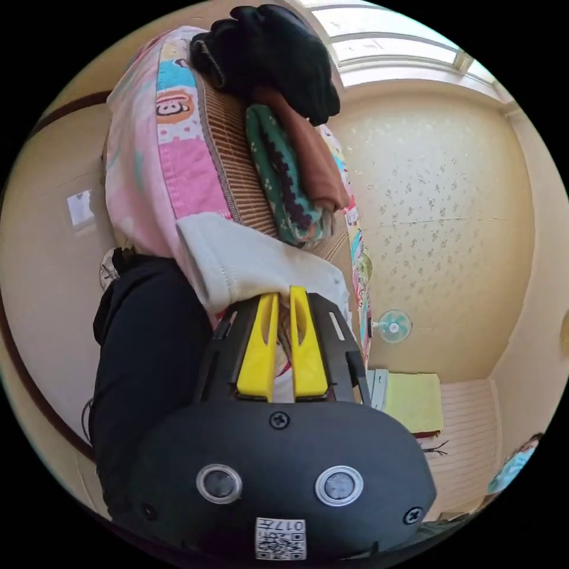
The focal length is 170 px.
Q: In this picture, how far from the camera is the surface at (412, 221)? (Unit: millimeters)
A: Roughly 1308 mm from the viewpoint.
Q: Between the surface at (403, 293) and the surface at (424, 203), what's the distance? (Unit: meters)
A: Close to 1.03 m.
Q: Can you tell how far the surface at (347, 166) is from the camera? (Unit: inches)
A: Close to 52 in.
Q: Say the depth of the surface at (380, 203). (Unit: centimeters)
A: Close to 138 cm.
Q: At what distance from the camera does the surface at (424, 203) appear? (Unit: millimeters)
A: Roughly 1155 mm from the viewpoint.
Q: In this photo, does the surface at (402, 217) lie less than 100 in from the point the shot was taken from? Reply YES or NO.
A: YES
